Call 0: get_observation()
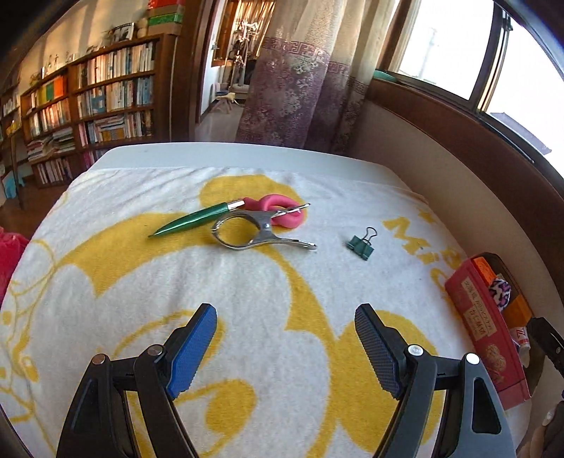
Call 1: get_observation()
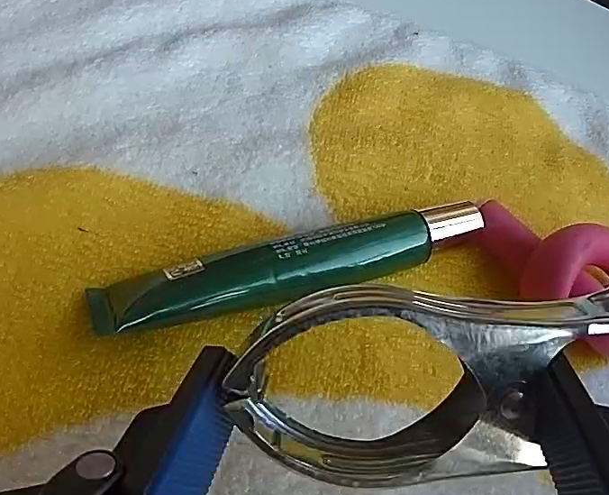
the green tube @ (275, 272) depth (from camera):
15 cm
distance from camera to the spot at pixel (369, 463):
11 cm
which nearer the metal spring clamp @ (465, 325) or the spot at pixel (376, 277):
the metal spring clamp @ (465, 325)
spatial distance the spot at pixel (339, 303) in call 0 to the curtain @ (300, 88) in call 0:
65 cm
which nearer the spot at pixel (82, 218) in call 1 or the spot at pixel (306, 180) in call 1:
the spot at pixel (82, 218) in call 1
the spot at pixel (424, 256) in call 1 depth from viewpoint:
17 cm
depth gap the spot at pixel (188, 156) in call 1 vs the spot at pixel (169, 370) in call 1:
4 cm
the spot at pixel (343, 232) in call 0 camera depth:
29 cm
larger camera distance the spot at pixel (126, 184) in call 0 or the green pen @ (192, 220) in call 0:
the spot at pixel (126, 184) in call 0
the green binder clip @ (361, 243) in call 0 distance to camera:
26 cm
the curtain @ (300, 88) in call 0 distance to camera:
54 cm
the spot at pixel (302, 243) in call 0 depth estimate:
24 cm
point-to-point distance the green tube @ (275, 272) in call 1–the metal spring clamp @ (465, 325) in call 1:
6 cm
